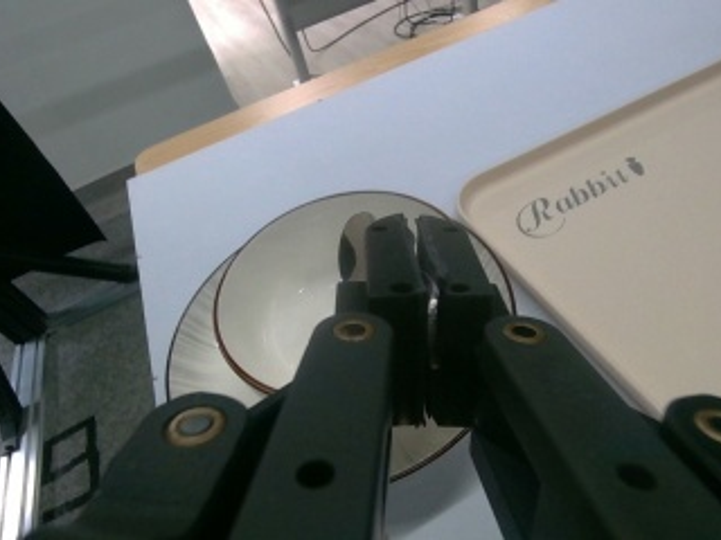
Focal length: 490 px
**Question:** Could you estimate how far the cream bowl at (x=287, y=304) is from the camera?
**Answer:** Approx. 25.2 cm.

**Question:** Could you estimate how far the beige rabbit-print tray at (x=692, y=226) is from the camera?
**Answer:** Approx. 27.4 cm.

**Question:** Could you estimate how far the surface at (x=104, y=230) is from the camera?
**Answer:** Approx. 159.9 cm.

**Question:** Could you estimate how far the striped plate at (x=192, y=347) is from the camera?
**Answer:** Approx. 26.5 cm.

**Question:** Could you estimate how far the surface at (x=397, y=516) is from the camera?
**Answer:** Approx. 21.1 cm.

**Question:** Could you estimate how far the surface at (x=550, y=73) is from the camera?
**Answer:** Approx. 42.7 cm.

